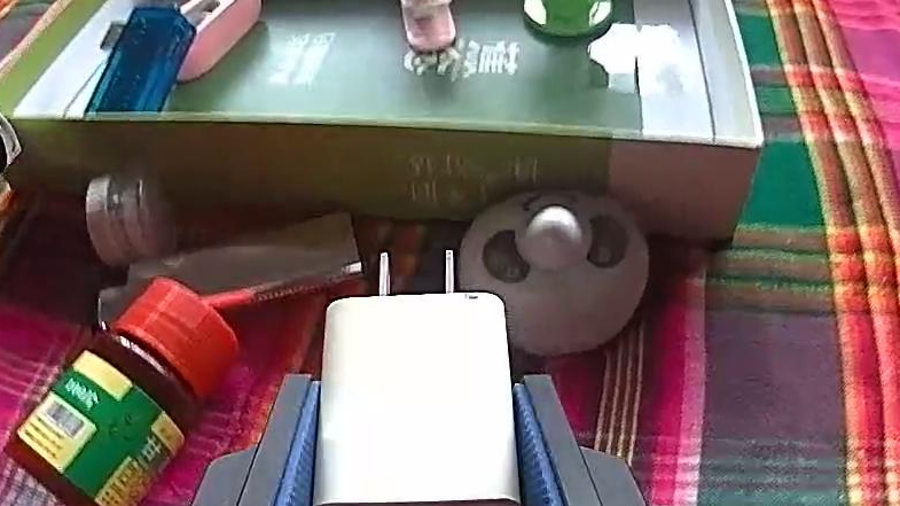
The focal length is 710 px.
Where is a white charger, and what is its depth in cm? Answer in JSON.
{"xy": [416, 399], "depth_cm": 11.3}
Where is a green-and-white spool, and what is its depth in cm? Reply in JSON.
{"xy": [563, 6], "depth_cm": 24.2}
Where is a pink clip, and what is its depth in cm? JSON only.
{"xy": [226, 16], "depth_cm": 25.9}
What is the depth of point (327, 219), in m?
0.189
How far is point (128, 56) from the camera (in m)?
0.230
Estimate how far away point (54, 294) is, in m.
0.197
